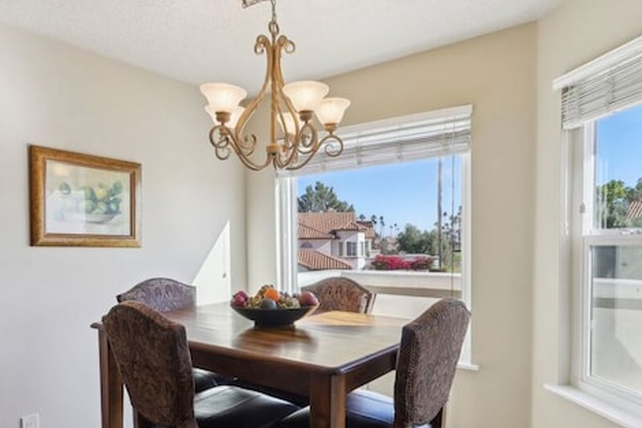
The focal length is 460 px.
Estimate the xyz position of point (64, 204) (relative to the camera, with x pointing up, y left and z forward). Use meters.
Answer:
(0.05, 1.48, 2.71)

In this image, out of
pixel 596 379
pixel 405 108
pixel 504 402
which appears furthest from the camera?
pixel 405 108

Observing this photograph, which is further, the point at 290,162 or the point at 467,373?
the point at 467,373

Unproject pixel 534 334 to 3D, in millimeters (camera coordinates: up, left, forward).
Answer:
(-650, -1156, 2424)

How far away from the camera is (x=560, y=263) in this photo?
2.26 metres

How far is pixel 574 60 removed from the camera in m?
2.23

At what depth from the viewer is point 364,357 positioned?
152 cm

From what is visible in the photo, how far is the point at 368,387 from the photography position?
306 centimetres

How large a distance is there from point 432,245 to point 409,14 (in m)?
1.37

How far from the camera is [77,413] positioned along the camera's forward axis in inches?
107

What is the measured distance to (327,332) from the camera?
1.93 m

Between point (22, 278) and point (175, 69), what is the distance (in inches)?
63.7

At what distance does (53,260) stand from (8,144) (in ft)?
2.19

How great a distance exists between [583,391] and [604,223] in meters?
0.82

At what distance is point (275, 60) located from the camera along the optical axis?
6.86 feet

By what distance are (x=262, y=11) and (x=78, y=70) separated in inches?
49.0

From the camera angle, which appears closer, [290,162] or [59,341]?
[290,162]

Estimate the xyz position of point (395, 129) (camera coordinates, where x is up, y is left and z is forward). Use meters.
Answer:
(0.54, -0.48, 3.00)

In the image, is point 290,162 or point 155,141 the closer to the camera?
point 290,162

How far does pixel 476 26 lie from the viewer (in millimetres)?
2563

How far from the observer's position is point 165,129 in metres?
3.31

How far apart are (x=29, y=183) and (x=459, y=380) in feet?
8.83

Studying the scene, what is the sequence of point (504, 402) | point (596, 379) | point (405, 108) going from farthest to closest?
point (405, 108)
point (504, 402)
point (596, 379)
